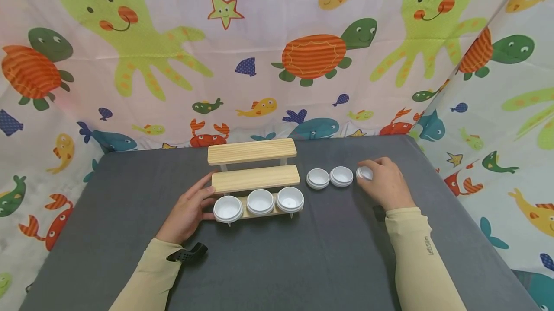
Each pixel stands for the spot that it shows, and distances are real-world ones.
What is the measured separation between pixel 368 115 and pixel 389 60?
184 millimetres

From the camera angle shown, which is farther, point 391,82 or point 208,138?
point 208,138

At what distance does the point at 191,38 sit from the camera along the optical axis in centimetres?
42.3

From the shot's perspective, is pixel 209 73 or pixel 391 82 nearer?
pixel 209 73

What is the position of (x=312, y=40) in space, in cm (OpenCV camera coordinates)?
(7.9, -27.4, 44.8)

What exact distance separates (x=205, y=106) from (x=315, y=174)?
0.360 metres

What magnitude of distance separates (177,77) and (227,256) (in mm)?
466

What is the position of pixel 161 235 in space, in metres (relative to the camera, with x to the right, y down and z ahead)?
(-0.222, 0.173, 0.409)

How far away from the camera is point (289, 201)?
45.2 cm

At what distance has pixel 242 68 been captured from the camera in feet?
1.565

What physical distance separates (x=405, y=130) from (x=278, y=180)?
52.5 centimetres

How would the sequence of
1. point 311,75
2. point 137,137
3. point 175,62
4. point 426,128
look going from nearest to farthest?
point 175,62
point 311,75
point 137,137
point 426,128

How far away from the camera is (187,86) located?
50.8 cm

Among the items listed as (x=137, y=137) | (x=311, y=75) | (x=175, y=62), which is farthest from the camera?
(x=137, y=137)

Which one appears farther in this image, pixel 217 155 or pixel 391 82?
pixel 391 82

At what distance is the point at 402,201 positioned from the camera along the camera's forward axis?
1.386ft

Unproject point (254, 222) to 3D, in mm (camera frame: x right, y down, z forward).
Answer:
(-53, 182, 517)

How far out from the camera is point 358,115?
641 millimetres

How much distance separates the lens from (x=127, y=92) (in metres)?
0.504

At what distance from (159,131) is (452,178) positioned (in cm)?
86.8

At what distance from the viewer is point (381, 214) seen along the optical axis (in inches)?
18.91

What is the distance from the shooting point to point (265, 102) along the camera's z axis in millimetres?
571

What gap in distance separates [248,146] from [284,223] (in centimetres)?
22.7
